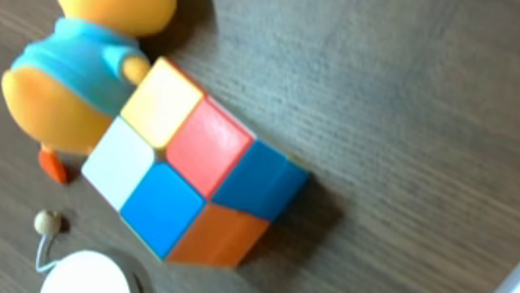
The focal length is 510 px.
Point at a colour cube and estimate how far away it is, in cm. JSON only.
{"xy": [198, 184], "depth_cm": 15.7}
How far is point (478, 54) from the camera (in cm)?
18.1
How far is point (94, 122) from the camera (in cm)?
20.3
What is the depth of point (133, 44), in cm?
21.8
